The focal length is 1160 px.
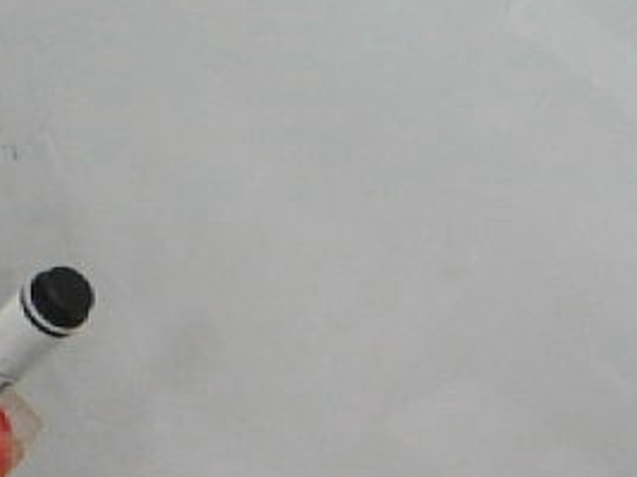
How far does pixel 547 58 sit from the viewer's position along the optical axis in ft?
0.739

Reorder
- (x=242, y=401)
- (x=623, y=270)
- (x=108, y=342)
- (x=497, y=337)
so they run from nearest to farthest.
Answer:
(x=623, y=270) → (x=497, y=337) → (x=242, y=401) → (x=108, y=342)

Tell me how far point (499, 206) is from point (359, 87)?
51mm

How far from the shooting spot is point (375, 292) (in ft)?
0.881

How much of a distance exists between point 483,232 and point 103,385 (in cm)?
18.4

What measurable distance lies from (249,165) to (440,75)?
0.248ft

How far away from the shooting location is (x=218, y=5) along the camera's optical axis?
316 mm

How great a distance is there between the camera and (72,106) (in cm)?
39.2

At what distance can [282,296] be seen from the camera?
29.8 centimetres

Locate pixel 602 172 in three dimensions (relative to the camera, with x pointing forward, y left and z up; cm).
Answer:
(21.6, -5.2, 1.2)

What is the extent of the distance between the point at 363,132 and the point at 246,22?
0.056 metres

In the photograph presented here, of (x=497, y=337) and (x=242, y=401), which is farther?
(x=242, y=401)

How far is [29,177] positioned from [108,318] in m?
0.077

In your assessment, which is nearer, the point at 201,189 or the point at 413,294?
the point at 413,294

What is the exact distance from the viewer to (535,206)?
229 millimetres

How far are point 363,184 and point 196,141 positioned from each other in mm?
75

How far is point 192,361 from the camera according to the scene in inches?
13.27

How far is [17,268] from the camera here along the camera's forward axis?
43.7cm

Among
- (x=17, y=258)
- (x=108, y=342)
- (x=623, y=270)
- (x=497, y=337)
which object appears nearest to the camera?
(x=623, y=270)

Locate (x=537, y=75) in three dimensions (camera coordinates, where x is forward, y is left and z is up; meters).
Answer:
(0.227, -0.042, 0.031)

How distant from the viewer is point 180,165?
337mm

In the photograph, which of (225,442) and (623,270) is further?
(225,442)

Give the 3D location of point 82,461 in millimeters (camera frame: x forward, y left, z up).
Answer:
(400, 82, -77)
